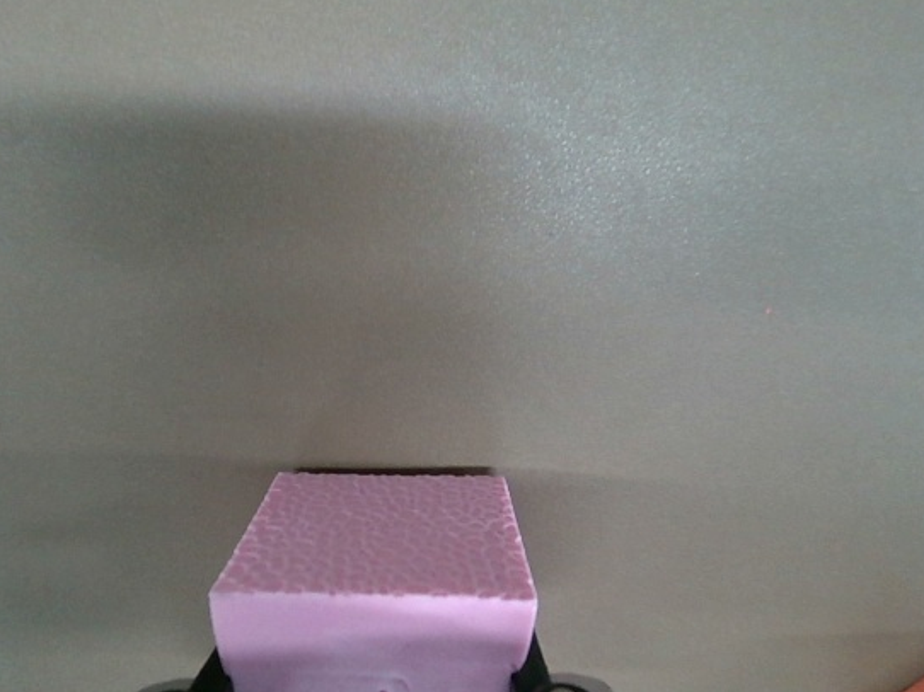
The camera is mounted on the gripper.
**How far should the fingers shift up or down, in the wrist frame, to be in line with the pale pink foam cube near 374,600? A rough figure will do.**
Up: 28 mm

